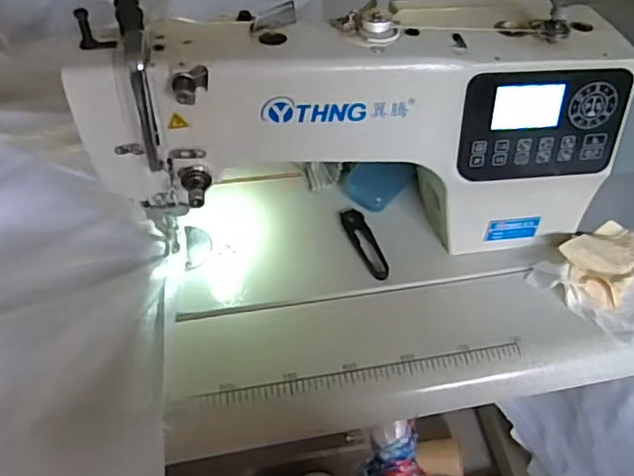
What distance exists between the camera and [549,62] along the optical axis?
46.1 centimetres

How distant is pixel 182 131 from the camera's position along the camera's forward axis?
48.0 cm

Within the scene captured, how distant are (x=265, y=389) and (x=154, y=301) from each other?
0.134 meters

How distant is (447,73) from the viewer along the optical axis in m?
0.466

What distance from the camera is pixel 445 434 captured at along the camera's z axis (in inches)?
51.76

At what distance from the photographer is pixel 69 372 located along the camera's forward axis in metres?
0.521

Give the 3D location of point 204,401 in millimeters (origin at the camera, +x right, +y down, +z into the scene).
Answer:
(-88, 129, 515)

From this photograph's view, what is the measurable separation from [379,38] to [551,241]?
29.2 centimetres

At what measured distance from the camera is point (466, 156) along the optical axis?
515 mm

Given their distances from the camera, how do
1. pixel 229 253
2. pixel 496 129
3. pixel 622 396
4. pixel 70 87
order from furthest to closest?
pixel 622 396, pixel 229 253, pixel 496 129, pixel 70 87

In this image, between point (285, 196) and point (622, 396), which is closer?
point (285, 196)

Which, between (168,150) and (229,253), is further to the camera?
(229,253)

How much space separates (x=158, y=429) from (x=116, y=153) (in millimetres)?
209

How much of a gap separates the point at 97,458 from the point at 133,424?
31 mm

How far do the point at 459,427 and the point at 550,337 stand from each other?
0.804 m

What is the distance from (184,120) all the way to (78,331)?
0.663 ft

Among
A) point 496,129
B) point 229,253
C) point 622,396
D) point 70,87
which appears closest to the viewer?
point 70,87

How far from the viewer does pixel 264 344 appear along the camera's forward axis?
0.540m

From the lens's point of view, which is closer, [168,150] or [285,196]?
[168,150]

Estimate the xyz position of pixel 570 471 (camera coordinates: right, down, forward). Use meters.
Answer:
(0.388, 0.354, 0.925)

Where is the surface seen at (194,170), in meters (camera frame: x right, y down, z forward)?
(-0.099, -0.057, 0.512)

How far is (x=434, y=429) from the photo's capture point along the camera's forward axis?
52.15 inches

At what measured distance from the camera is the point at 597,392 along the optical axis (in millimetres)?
857
